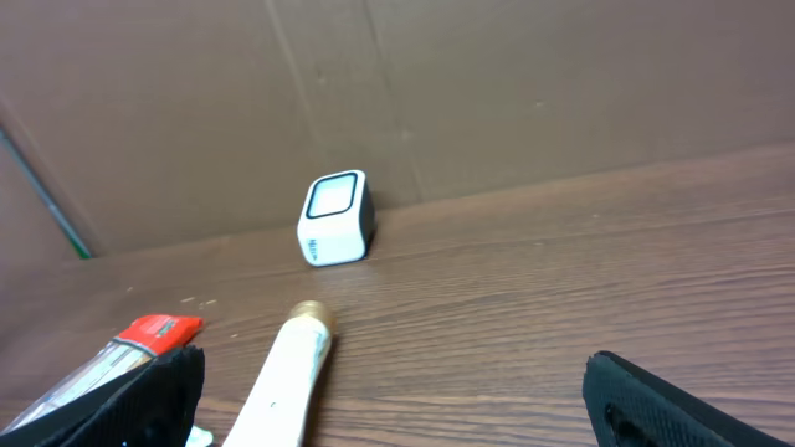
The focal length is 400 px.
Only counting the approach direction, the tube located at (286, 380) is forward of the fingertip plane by 16.6 cm.
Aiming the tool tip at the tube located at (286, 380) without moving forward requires 8.7 cm left and 17.7 cm down.
